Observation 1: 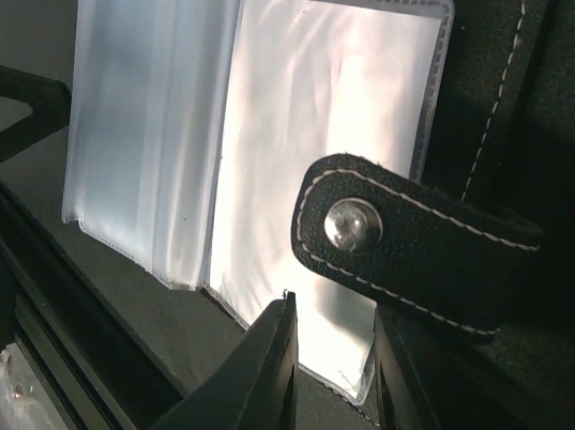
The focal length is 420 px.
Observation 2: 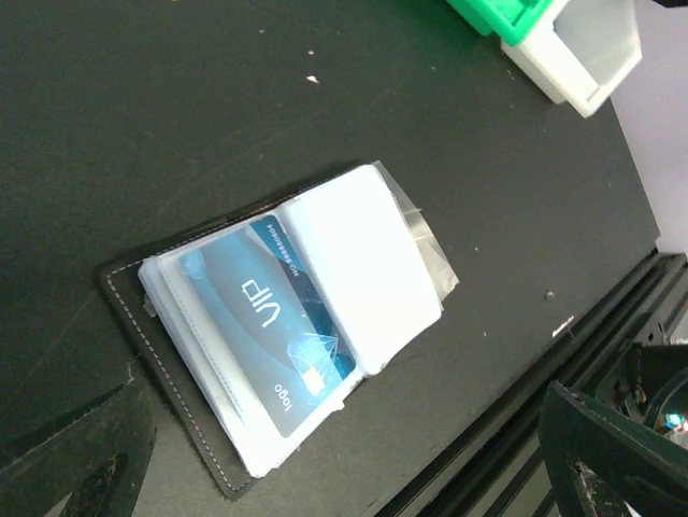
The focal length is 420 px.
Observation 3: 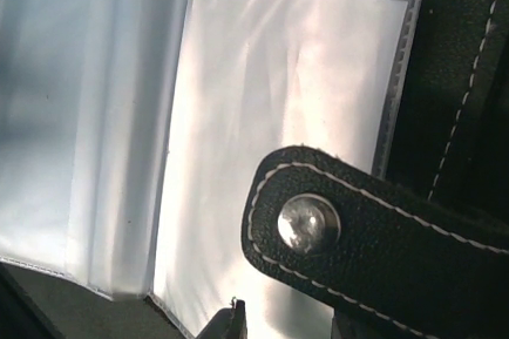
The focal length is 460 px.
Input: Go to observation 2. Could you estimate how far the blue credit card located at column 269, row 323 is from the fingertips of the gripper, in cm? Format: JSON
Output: {"estimate_cm": 9.2}
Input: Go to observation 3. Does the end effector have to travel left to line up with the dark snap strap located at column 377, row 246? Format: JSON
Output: {"estimate": false}
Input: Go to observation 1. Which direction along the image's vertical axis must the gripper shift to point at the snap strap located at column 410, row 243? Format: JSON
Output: {"estimate": "up"}
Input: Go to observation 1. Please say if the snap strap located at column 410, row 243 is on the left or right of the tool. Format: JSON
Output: {"estimate": "right"}
